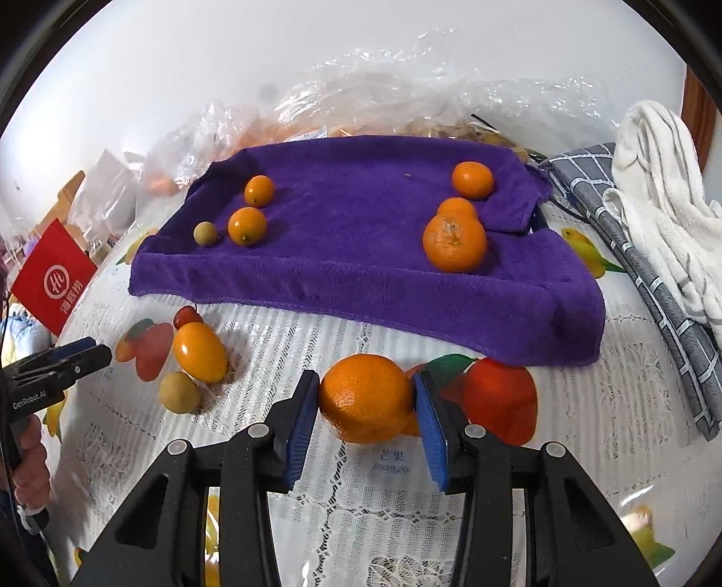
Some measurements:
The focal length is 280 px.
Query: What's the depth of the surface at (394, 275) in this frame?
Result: 139 mm
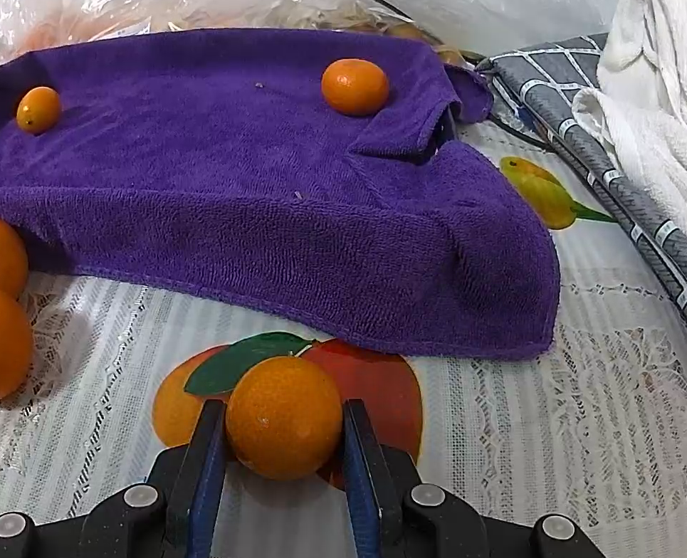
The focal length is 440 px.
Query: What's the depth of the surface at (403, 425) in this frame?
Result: 127 mm
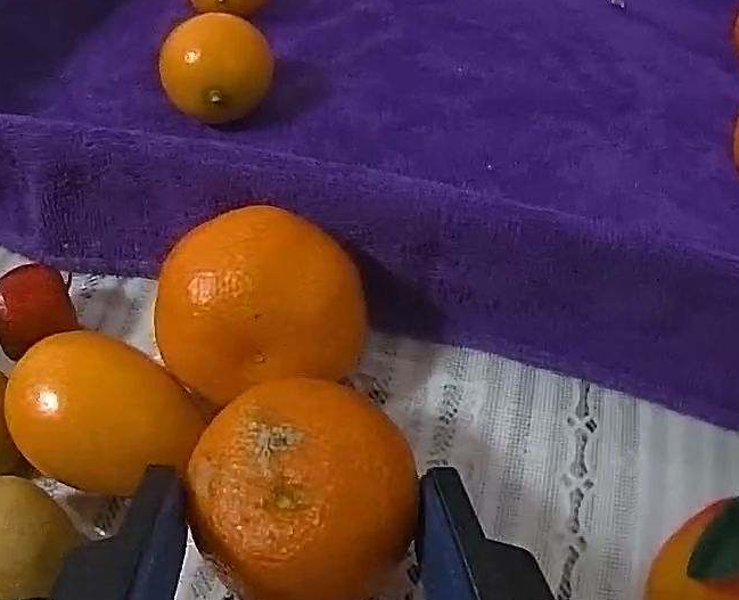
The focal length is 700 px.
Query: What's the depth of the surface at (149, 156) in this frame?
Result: 148 mm
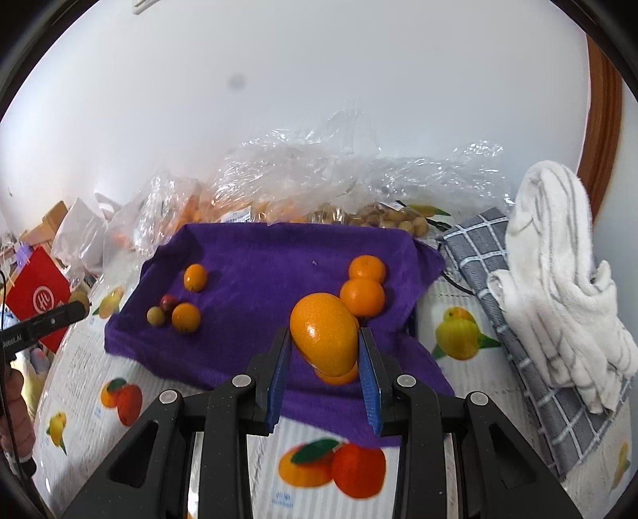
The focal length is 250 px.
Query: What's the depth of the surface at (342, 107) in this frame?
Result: 299 mm
